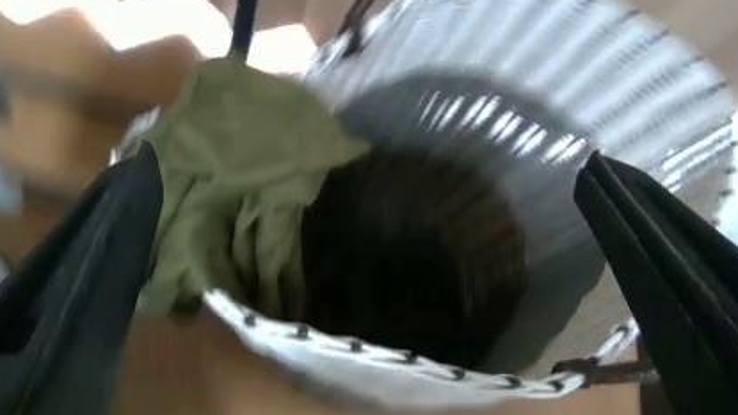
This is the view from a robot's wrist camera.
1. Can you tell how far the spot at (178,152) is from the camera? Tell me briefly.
The depth at the spot at (178,152) is 14.3 inches.
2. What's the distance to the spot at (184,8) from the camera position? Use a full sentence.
From where the picture was taken, the spot at (184,8) is about 35.9 inches away.
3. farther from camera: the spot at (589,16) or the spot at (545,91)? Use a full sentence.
Out of the spot at (589,16) and the spot at (545,91), the one further from the camera is the spot at (545,91).
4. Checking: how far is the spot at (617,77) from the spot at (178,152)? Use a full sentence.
The spot at (617,77) and the spot at (178,152) sit about 20.1 inches from each other.
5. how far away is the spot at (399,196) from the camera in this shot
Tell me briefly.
The spot at (399,196) is at a depth of 32.0 inches.
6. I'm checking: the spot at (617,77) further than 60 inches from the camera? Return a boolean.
False
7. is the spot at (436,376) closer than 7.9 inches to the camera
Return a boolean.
False
